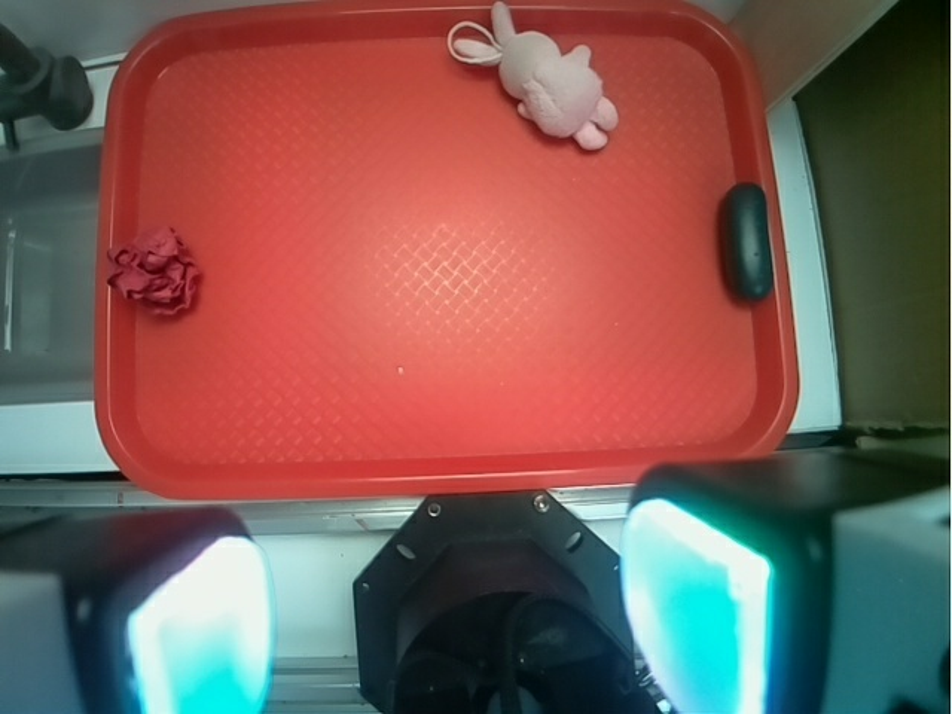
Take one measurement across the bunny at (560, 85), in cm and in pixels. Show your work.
Real size: about 9.3 cm
Opposite edges: (490, 31), (613, 127)
Size in the image = sqrt((613 - 490)^2 + (127 - 31)^2) = 156 px
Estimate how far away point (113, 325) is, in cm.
27.7
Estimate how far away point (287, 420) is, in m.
0.283
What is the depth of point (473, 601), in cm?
19.8
